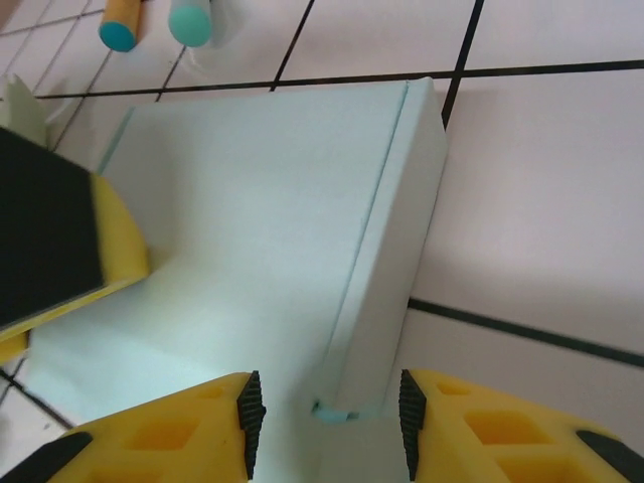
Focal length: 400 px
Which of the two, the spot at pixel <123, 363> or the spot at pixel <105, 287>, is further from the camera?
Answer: The spot at pixel <123, 363>
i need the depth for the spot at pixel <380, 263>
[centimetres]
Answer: 11.0 cm
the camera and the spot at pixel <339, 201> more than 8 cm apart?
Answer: Yes
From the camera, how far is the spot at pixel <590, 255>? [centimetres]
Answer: 12.0 cm
